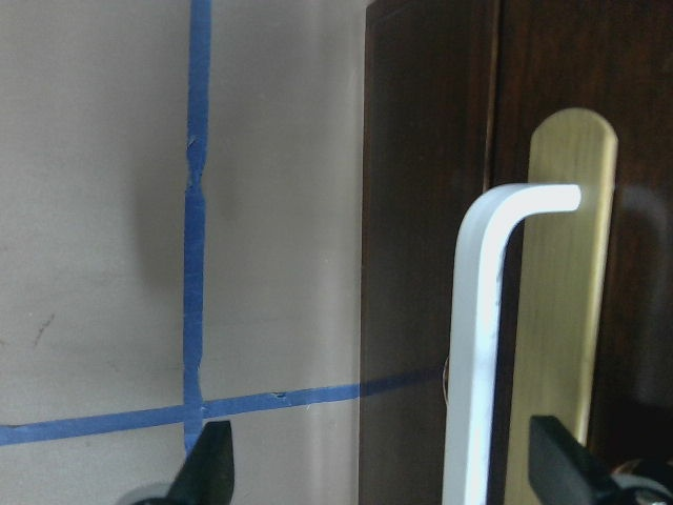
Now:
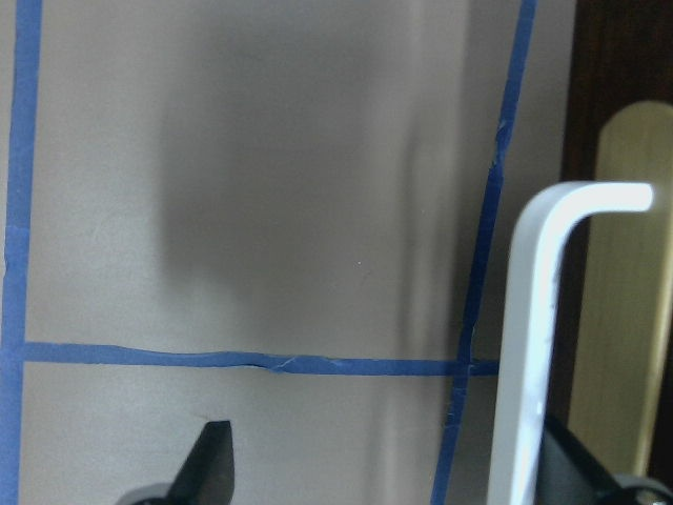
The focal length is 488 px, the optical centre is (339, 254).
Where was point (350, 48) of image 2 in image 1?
out of view
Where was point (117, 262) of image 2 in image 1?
out of view
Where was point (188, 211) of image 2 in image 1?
out of view
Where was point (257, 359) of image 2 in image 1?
out of view
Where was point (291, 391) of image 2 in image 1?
out of view
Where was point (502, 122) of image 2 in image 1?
[196, 136]
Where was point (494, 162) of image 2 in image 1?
[195, 181]
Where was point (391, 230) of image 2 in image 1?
[73, 271]
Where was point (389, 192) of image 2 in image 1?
[61, 228]
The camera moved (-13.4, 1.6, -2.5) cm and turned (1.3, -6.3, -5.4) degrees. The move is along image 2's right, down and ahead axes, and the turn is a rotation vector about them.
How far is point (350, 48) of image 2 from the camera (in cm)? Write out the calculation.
Same point in image 1: out of view, so can't triangulate
Estimated depth ≈ 25.5 cm
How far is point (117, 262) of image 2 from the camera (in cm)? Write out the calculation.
Same point in image 1: out of view, so can't triangulate
Estimated depth ≈ 24.4 cm
